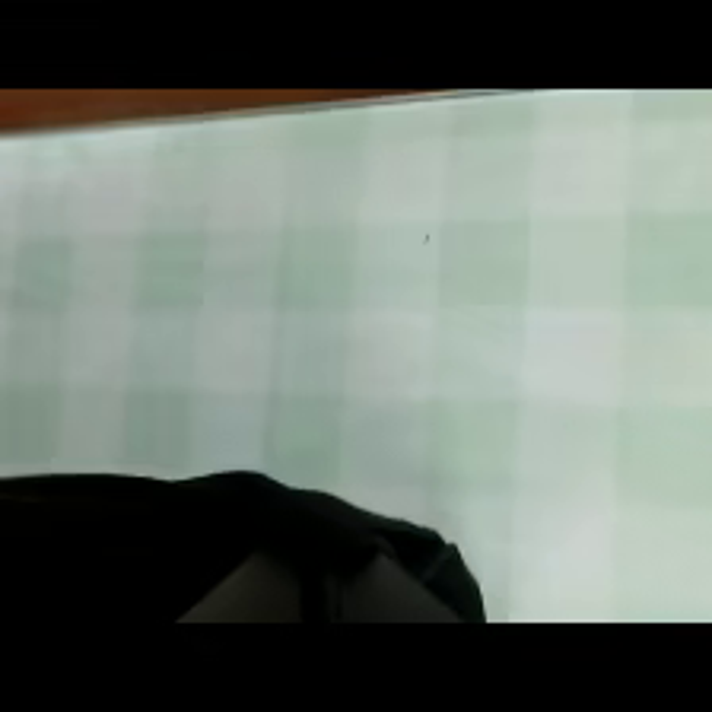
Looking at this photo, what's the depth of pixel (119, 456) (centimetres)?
About 38.0 centimetres.
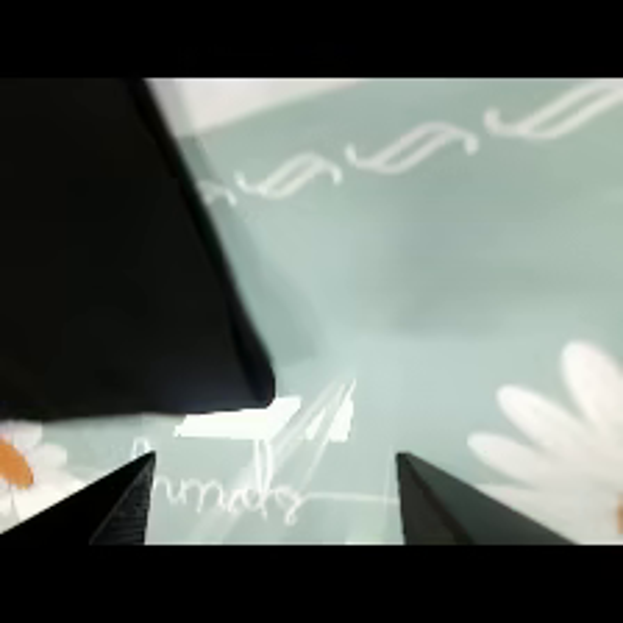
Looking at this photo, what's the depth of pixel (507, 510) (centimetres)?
About 14.9 centimetres.
